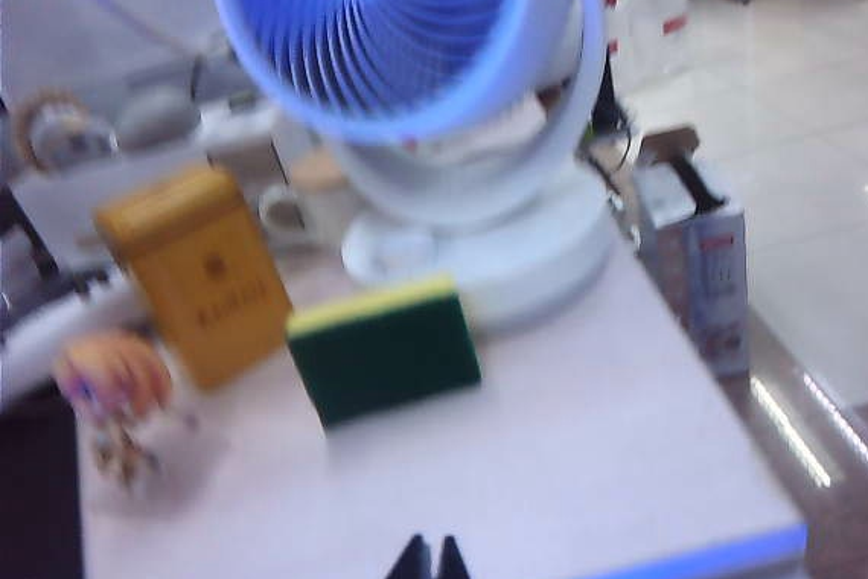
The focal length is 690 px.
How much more forward travel do the fingers need to be level with the white fan? ~0.344 meters
In the left-right direction, how far is the white fan from the fingers? 0.056 meters left
